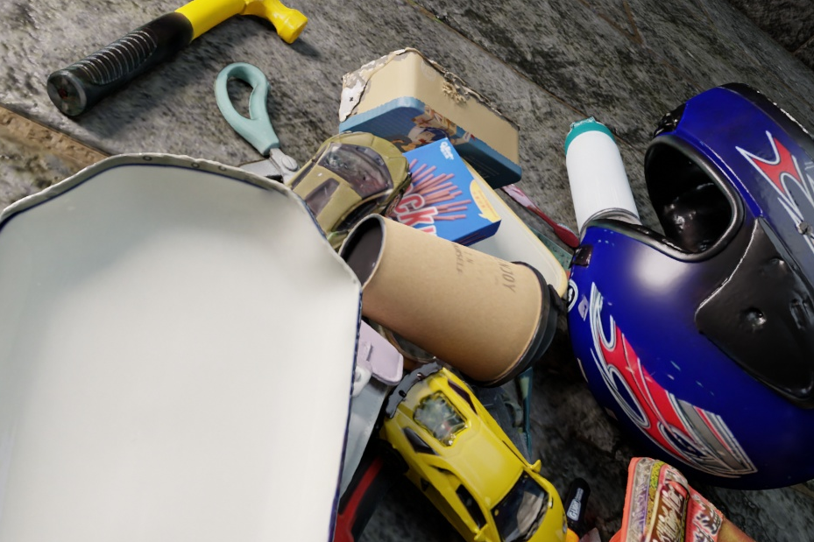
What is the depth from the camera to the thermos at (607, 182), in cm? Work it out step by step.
Opposite edges: (591, 117), (610, 217)
True size parallel to the image plane ≈ 11.8 cm
Apparent size = √((610 − 591)² + (217 − 117)²) = 102 px
Focal length ≈ 800 px
Distance from the camera = focal length × true size ÷ apparent size = 800 × 11.8 ÷ 102 = 92.5 cm
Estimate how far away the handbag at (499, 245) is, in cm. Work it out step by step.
Opposite edges: (421, 147), (420, 362)
True size parallel to the image plane ≈ 17.3 cm
Apparent size = √((421 − 420)² + (362 − 147)²) = 215 px
Distance from the camera = focal length × true size ÷ apparent size = 800 × 17.3 ÷ 215 = 64.4 cm
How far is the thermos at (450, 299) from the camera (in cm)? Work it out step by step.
Opposite edges: (349, 232), (546, 350)
True size parallel to the image plane ≈ 15.3 cm
Apparent size = √((546 − 349)² + (350 − 232)²) = 230 px
Distance from the camera = focal length × true size ÷ apparent size = 800 × 15.3 ÷ 230 = 53.2 cm
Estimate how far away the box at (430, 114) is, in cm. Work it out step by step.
Opposite edges: (343, 77), (518, 142)
True size parallel to the image plane ≈ 16.6 cm
Apparent size = √((518 − 343)² + (142 − 77)²) = 187 px
Distance from the camera = focal length × true size ÷ apparent size = 800 × 16.6 ÷ 187 = 71.0 cm
